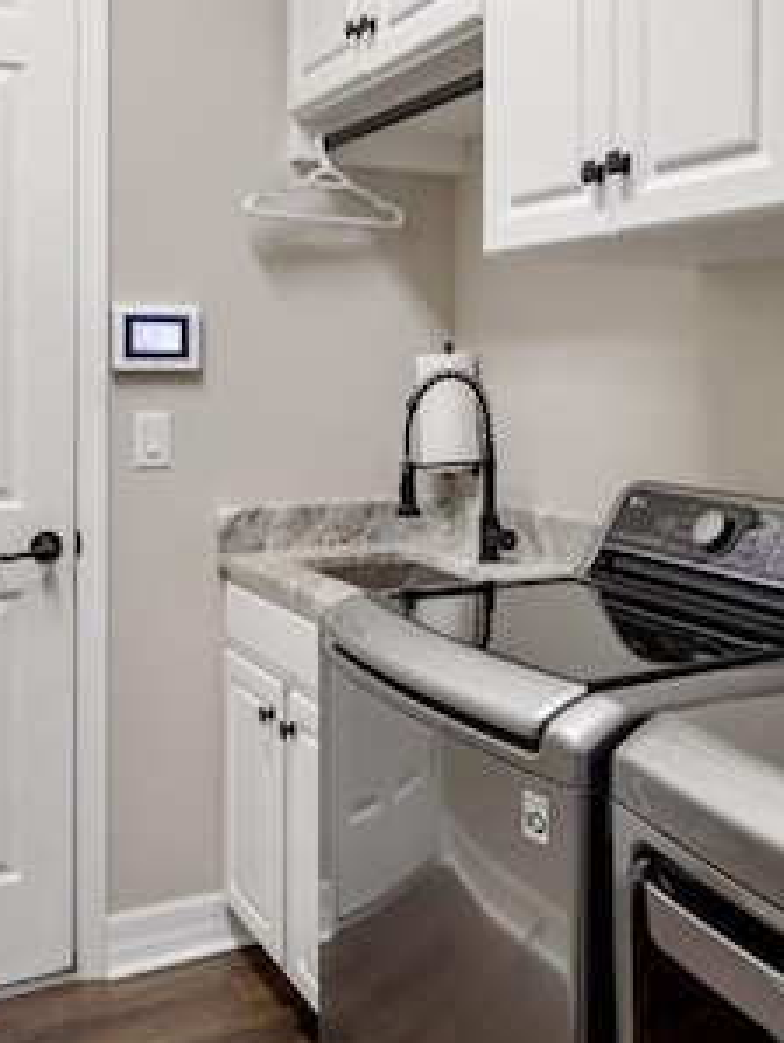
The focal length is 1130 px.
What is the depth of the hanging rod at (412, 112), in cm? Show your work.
Edges: (322, 145), (483, 78)
Real span ~ 36.7 cm
Span in the image = sqrt((483 - 322)**2 + (145 - 78)**2) = 174 px
Depth = focal length * real span / span in the image = 1130 * 36.7 / 174 = 238.3 cm
